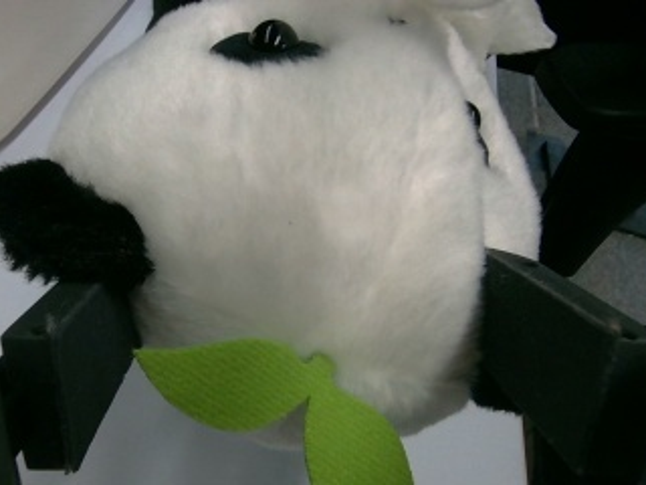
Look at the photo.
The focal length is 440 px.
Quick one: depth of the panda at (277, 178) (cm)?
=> The panda at (277, 178) sits about 7.3 cm away.
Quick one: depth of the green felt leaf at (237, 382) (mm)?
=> The camera is 76 mm from the green felt leaf at (237, 382).
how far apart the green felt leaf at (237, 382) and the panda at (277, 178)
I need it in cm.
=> Looks like 3.6 cm.
